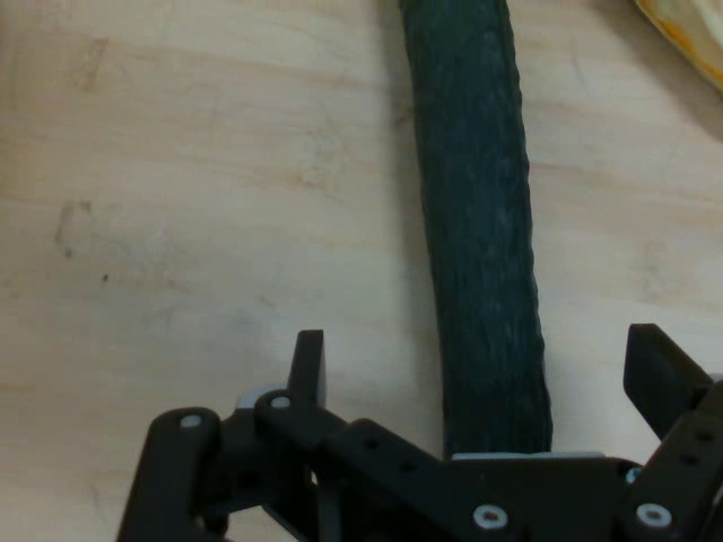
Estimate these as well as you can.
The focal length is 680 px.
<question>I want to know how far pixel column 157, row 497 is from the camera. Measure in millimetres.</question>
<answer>106 millimeters</answer>
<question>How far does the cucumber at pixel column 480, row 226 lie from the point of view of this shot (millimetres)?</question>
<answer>217 millimeters</answer>
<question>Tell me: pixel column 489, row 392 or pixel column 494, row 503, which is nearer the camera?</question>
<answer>pixel column 494, row 503</answer>
